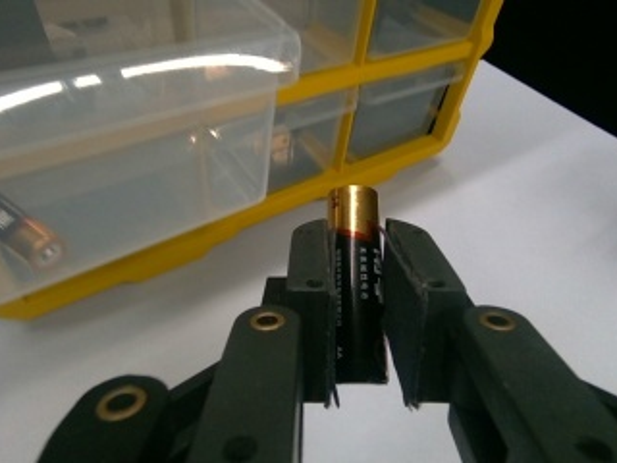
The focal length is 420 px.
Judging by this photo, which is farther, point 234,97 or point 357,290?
point 234,97

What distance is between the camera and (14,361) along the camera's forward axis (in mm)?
249

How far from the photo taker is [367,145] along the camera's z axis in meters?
0.366

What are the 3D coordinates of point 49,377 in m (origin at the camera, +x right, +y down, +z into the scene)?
(-0.152, 0.085, 0.245)

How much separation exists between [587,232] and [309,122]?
282mm

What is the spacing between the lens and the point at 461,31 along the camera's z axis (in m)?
0.329

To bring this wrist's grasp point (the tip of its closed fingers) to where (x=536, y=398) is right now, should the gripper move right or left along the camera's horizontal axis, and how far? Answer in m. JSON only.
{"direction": "right", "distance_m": 0.019}

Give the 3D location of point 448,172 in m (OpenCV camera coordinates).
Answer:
(0.139, -0.059, 0.416)

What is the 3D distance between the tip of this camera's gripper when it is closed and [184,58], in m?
0.071

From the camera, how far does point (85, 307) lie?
27.7 centimetres

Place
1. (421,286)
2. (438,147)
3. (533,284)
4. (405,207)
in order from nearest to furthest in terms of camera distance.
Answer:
(421,286)
(533,284)
(405,207)
(438,147)

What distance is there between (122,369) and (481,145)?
1.319 ft

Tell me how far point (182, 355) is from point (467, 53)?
1.053 ft

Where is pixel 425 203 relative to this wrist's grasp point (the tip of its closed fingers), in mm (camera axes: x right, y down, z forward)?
(96, -33, 268)

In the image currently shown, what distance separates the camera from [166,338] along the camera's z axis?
26.9 centimetres

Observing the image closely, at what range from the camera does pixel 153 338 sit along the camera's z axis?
0.268 meters

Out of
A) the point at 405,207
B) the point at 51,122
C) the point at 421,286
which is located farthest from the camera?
the point at 405,207

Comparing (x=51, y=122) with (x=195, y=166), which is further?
(x=195, y=166)

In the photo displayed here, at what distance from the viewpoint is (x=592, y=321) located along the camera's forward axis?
12.36 inches

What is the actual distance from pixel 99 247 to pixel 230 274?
0.156 m

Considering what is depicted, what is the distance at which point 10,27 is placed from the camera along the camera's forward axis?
6.13 inches

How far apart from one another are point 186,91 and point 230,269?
203 mm

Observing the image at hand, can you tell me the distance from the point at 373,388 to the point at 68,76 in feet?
0.760

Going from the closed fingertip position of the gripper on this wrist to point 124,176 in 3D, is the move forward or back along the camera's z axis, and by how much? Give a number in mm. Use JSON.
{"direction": "forward", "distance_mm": 30}

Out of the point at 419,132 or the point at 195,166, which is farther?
the point at 419,132

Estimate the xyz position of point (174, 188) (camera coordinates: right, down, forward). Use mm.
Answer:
(-51, -16, 159)

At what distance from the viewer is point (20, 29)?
0.518ft
